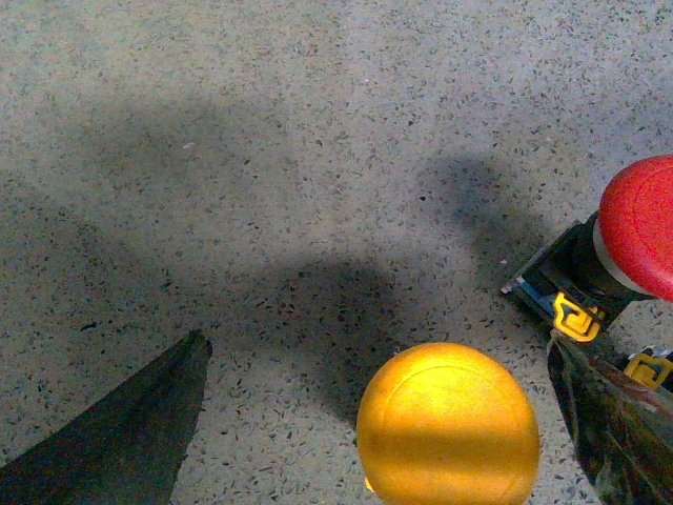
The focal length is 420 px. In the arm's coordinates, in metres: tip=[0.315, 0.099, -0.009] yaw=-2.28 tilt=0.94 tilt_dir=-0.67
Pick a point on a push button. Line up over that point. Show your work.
Push button: at (448, 421)
Going straight down, the gripper lands at: (364, 383)
Gap right in the picture: about 0.014 m
Gap up in the picture: about -0.018 m
Picture right, in the arm's axes = (cos(yaw), sin(yaw)) = (cos(-2.28), sin(-2.28)) = (-0.651, -0.759)
Picture up, in the arm's axes = (-sin(yaw), cos(yaw)) = (0.759, -0.651)
Move = gap right * picture right + gap up * picture up = 0.014 * (-0.651, -0.759) + (-0.018) * (0.759, -0.651) = (-0.023, 0.001) m
New position = tip + move = (0.315, 0.099) + (-0.023, 0.001) = (0.292, 0.100) m
Length of the move = sqrt((-0.023)^2 + 0.001^2) = 0.023 m
Lined up before the move (within 0.02 m)? 0.023 >= 0.02, so no
